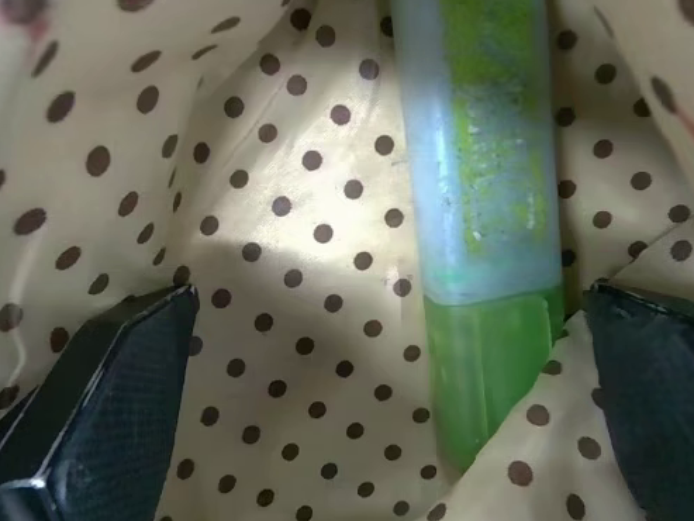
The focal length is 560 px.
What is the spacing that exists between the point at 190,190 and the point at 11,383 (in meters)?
0.05

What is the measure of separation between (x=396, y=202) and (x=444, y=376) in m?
0.04

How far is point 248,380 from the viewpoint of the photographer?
11.1 cm

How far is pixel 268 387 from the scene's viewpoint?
0.11 m

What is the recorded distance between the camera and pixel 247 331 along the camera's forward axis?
110 millimetres

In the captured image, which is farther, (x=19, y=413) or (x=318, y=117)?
(x=318, y=117)

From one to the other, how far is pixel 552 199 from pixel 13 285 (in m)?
0.09

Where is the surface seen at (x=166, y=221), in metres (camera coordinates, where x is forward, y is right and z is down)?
(0.095, -0.031, -0.007)

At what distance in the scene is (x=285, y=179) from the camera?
108 mm

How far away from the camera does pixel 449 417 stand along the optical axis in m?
0.11

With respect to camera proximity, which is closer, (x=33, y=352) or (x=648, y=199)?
(x=33, y=352)

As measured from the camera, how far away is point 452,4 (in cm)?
9.1

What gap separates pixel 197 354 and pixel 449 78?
7.0 centimetres

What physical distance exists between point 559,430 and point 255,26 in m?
0.08

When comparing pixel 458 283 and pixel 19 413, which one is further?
pixel 458 283

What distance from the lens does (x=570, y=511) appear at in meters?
0.09

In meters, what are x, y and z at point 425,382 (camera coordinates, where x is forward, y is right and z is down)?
(0.114, 0.016, 0.025)

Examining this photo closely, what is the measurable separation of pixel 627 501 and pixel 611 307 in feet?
0.10

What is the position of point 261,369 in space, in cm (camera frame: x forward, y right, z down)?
(11.1, -1.7, 2.2)

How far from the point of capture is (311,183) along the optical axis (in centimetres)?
10.8

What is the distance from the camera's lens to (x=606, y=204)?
108 mm
